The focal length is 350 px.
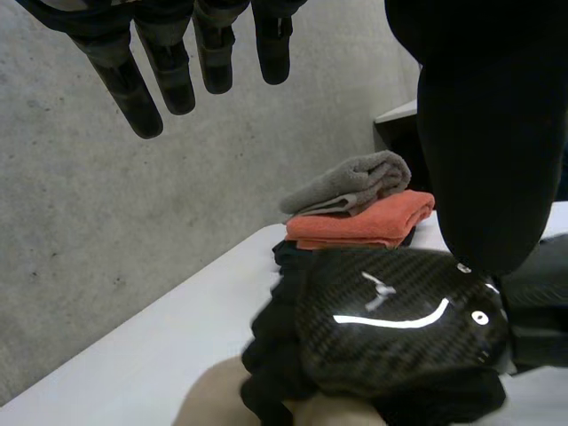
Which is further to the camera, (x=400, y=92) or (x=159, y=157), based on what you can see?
(x=400, y=92)

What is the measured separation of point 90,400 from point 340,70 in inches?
55.06

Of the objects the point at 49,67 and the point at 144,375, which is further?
the point at 49,67

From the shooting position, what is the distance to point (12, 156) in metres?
0.526

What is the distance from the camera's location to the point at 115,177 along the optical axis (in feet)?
2.145

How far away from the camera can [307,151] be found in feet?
3.965

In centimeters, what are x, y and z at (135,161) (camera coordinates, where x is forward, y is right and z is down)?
(68.7, -29.6, -10.7)

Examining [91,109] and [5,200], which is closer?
[5,200]

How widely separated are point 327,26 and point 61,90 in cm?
110.9

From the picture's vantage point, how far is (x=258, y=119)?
1005mm

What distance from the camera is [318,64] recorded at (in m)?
1.300

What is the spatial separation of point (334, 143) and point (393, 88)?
34.94 inches

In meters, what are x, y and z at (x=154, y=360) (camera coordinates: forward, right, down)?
(0.483, -0.181, 0.202)

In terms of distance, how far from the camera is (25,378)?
1.705 feet

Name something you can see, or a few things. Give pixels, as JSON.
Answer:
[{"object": "tan cloth", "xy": [214, 399]}]

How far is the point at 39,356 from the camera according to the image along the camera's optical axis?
536 millimetres

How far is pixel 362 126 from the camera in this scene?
1.596 m

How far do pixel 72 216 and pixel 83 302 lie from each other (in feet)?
0.483
